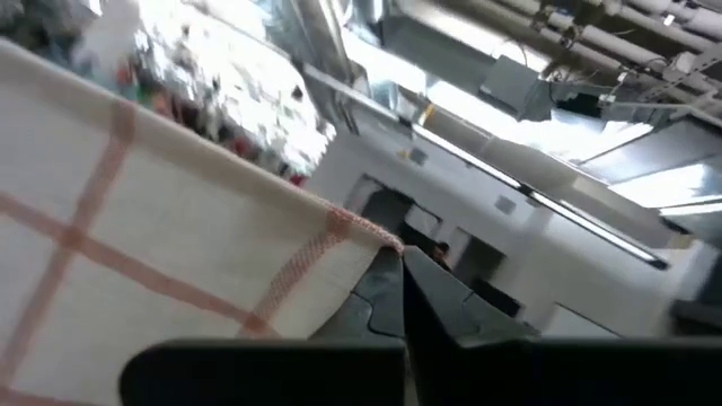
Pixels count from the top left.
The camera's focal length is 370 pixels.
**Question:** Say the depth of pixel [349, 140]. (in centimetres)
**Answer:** approximately 512.7 cm

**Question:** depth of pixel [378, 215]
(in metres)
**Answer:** approximately 3.827 m

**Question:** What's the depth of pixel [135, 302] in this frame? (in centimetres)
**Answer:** approximately 12.1 cm

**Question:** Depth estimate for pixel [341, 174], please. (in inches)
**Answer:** approximately 200.9 in

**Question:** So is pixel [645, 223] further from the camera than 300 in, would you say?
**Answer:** no

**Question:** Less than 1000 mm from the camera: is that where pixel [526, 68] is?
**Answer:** no

